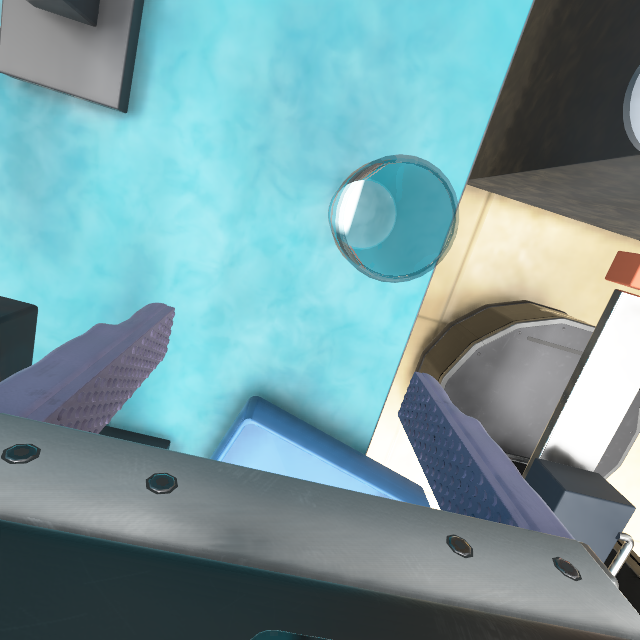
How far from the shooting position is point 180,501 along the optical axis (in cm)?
6.0

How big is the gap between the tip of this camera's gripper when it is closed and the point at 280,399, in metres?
0.276

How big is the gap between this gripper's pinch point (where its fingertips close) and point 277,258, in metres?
0.239

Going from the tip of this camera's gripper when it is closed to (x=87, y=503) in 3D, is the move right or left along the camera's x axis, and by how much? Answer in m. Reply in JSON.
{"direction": "left", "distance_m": 0.019}

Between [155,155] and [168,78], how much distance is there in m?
0.066

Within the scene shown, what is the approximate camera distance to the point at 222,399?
44.7 centimetres

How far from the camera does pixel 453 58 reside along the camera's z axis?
363 mm

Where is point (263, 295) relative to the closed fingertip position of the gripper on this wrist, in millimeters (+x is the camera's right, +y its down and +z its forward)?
(-46, -45, 232)

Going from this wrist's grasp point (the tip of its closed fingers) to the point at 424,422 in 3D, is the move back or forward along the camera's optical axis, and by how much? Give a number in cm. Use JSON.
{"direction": "back", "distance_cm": 2.1}

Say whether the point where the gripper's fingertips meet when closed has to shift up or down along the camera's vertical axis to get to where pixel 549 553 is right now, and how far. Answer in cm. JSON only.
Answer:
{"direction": "down", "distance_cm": 2.3}

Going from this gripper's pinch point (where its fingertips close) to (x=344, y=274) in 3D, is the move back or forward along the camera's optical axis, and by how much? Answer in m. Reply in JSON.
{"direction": "forward", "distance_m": 0.229}

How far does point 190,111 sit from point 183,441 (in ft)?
1.124

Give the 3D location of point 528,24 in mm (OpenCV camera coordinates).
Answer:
(493, -699, 956)

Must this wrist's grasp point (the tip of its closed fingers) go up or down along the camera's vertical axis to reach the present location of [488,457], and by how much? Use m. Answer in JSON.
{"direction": "down", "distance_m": 0.023}

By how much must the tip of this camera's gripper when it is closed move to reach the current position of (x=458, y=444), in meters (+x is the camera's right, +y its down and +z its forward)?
(0.058, 0.021, -0.051)

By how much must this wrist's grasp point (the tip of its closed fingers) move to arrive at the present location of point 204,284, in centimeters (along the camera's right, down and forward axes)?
(-10.5, -5.6, 22.7)

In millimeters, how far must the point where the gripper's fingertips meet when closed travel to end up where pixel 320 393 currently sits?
272

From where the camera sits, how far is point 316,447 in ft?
1.372

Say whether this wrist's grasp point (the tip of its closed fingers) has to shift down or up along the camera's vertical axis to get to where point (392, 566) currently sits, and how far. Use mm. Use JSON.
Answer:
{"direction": "down", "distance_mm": 17}

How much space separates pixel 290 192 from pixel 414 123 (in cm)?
13.2
